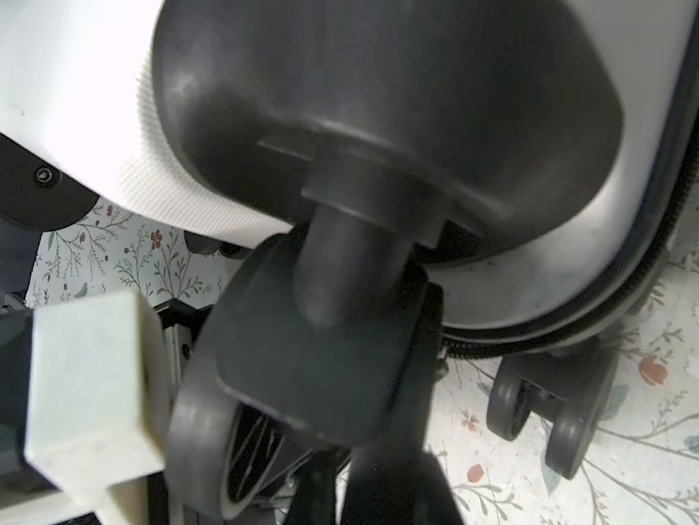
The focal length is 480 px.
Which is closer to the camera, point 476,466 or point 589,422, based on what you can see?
point 589,422

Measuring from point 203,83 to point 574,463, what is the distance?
0.208 m

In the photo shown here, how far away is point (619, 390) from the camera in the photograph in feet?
0.782

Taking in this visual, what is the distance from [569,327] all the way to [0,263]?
29.13 inches

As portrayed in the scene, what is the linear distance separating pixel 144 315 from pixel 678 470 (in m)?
0.241

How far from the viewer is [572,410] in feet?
0.649

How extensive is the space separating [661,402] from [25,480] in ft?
0.817

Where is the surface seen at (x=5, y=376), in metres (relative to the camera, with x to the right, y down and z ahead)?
(-0.066, 0.020, 0.099)

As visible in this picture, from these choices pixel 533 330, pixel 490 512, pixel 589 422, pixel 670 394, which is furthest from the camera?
pixel 490 512

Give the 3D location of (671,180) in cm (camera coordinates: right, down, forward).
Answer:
(7.0, -1.7, 9.8)

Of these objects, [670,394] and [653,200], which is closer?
[653,200]

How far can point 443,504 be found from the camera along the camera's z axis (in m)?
0.082

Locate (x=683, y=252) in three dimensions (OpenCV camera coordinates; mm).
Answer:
(164, -5, 225)

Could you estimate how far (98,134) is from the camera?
4.61 inches

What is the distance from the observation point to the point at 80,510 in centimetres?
11.7

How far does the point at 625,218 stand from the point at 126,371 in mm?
108

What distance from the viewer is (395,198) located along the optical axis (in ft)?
0.241

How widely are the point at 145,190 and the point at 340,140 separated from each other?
0.225ft

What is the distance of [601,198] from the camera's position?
0.093m

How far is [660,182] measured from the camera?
9.7 cm

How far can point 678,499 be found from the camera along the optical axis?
22.2 centimetres

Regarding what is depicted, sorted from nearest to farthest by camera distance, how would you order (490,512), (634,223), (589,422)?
(634,223), (589,422), (490,512)

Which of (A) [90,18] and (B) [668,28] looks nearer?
(B) [668,28]
